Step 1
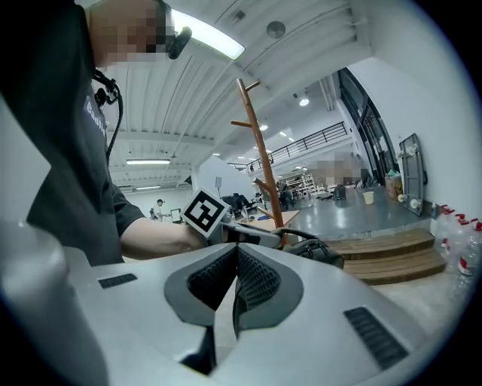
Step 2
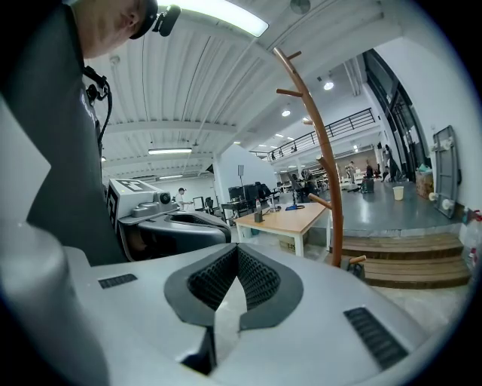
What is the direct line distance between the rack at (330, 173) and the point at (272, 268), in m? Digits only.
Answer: 0.3
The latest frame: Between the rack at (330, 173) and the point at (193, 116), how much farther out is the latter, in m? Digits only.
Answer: 1.9
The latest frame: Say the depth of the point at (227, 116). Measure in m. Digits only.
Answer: 2.4
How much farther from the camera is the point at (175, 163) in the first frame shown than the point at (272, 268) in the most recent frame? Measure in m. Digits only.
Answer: 3.6
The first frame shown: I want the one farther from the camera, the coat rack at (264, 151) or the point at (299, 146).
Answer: point at (299, 146)
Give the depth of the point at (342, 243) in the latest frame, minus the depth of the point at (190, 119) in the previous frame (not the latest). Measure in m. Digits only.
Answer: -1.7
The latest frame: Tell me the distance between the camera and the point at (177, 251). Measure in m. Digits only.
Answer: 0.1
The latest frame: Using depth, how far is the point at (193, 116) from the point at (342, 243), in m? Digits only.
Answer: 3.0
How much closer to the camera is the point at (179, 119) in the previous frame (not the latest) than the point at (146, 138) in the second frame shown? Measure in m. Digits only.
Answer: 0.3
